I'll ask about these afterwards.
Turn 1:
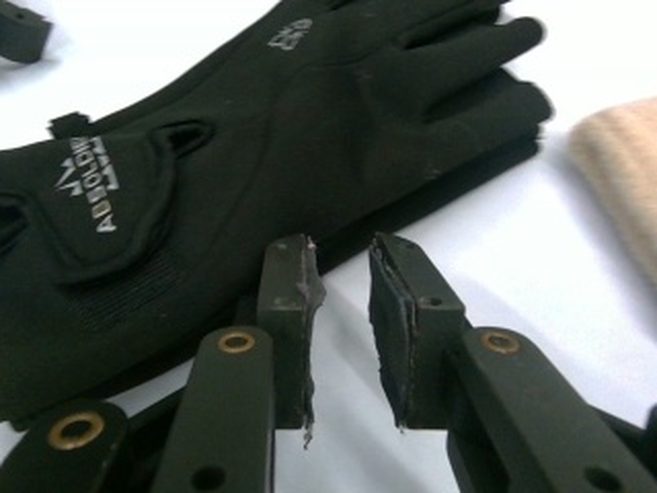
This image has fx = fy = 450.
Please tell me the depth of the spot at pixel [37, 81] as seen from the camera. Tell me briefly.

Roughly 18.2 centimetres.

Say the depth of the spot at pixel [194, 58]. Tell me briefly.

Around 18.6 centimetres.

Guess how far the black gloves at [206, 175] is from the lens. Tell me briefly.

Looks like 10.1 centimetres.

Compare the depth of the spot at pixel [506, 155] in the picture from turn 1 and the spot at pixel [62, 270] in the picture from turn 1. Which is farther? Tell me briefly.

The spot at pixel [506, 155] in the picture from turn 1 is further.

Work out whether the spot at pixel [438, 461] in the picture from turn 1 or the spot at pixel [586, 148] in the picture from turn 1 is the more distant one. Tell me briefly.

The spot at pixel [586, 148] in the picture from turn 1 is further away.

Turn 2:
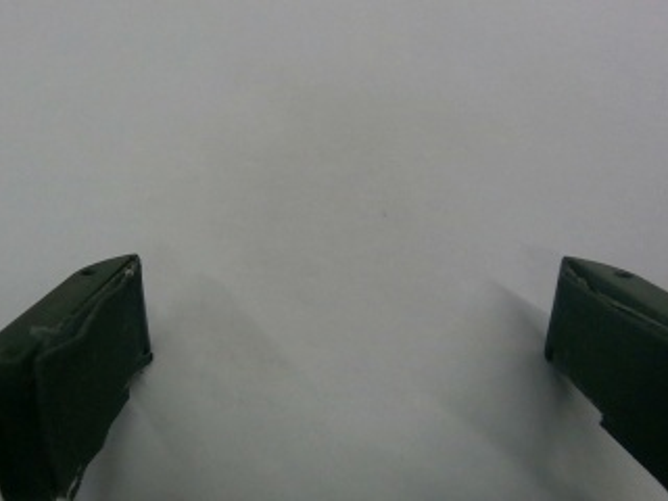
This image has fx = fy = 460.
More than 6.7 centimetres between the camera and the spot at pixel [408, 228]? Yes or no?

Yes

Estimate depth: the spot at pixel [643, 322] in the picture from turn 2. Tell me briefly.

It's 6.6 centimetres away.

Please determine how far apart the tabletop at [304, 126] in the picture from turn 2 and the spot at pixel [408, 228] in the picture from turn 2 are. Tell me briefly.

About 4.2 centimetres.

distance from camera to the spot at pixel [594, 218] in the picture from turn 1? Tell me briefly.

Roughly 14.3 centimetres from the viewpoint.

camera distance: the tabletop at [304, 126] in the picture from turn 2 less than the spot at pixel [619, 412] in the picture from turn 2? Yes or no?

No

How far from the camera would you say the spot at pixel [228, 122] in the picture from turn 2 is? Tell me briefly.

I'd estimate 12.8 centimetres.

